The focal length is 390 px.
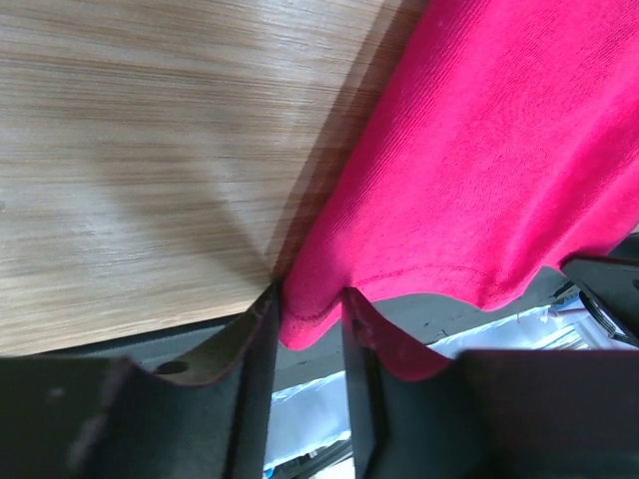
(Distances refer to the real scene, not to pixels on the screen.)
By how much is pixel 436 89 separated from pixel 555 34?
0.111 feet

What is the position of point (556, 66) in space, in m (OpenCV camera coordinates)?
(0.061, -0.045, 0.100)

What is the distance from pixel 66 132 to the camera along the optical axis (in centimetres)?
6.8

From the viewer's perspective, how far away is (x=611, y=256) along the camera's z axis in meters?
0.225

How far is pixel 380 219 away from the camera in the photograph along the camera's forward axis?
12.0 cm

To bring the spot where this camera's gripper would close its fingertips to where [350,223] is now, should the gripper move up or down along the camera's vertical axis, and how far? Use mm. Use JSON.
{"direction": "up", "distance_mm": 24}

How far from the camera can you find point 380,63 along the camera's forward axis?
0.083 metres

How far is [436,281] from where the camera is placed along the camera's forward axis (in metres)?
0.177

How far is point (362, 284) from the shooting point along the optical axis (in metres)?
0.153

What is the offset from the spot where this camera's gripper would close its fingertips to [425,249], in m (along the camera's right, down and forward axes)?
(0.045, -0.015, 0.005)

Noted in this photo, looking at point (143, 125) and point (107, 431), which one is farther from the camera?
point (143, 125)

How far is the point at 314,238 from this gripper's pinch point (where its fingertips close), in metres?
0.035

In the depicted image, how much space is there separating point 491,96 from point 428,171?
2.5cm

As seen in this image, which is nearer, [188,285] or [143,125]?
[143,125]

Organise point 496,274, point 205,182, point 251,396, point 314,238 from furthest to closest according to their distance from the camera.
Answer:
point 496,274, point 314,238, point 205,182, point 251,396

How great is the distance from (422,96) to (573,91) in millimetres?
55

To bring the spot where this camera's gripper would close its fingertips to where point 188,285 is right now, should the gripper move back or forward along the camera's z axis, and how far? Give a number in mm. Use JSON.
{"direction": "back", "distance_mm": 26}

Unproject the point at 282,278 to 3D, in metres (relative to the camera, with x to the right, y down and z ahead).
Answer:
(-0.014, 0.014, 0.145)

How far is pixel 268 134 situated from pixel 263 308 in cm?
5.0

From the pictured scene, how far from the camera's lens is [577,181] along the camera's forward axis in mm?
151

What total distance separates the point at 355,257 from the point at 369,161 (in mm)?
41

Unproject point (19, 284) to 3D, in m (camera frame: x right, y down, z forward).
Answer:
(-0.072, 0.010, 0.093)

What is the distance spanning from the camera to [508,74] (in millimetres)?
96

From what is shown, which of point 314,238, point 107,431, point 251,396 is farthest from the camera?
point 314,238

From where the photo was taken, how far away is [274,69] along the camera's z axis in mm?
75

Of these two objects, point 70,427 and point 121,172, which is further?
point 121,172

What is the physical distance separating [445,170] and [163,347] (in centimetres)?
11.8
